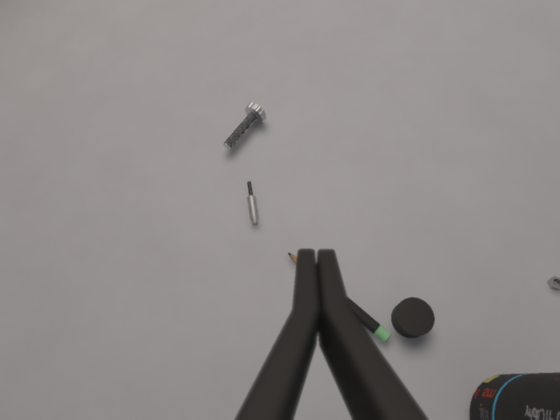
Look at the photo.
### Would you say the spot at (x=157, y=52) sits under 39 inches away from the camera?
yes

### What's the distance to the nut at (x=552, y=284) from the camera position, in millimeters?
295 millimeters from the camera.

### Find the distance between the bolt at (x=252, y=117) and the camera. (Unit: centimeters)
It's 37.8 centimeters away.

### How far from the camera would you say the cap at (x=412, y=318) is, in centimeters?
It's 27.8 centimeters away.

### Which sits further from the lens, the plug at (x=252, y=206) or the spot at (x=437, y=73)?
The spot at (x=437, y=73).

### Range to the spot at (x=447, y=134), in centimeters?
That's 37.1 centimeters.

